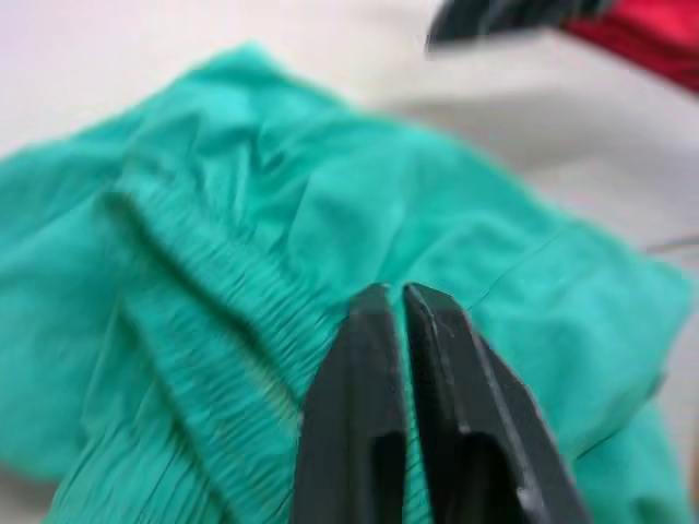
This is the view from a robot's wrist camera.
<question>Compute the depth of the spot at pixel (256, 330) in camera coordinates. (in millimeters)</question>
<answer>100 mm</answer>
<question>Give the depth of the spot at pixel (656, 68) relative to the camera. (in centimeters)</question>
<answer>39.3 cm</answer>
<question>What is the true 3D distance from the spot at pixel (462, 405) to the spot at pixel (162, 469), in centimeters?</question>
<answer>6.4 cm</answer>
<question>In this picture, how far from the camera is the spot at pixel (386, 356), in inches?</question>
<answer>2.7 in</answer>
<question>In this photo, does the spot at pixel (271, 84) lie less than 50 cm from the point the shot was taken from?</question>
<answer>Yep</answer>
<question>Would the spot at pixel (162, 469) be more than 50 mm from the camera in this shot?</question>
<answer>Yep</answer>
